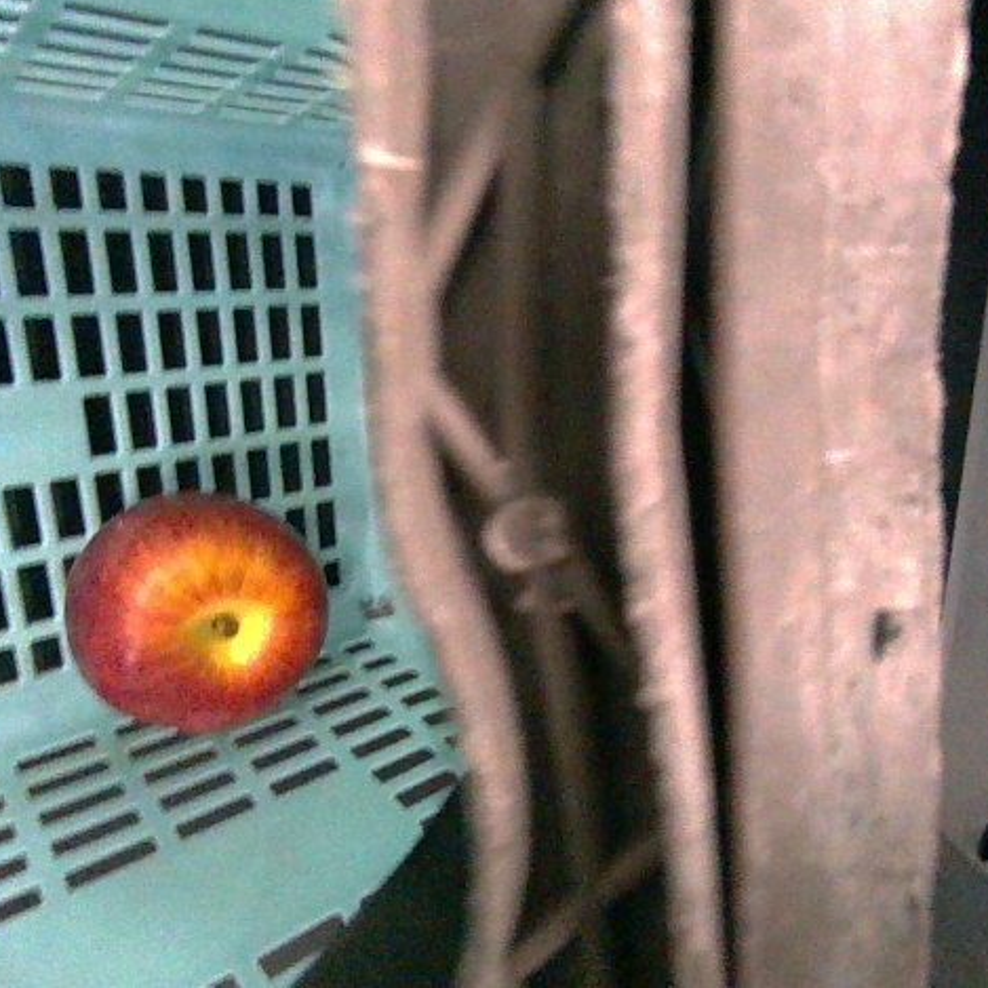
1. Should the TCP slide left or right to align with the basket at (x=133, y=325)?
Left.
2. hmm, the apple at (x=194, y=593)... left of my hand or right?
Left.
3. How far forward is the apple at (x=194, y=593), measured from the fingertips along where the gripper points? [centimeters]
Approximately 13.7 centimeters.
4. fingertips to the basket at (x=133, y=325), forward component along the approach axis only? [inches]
Approximately 7.8 inches.
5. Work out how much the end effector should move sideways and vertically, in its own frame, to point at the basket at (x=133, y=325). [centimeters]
Left: 16.1 centimeters; down: 2.4 centimeters.
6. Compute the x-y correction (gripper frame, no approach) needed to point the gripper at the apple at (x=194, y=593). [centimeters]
Left: 13.1 centimeters; down: 9.1 centimeters.
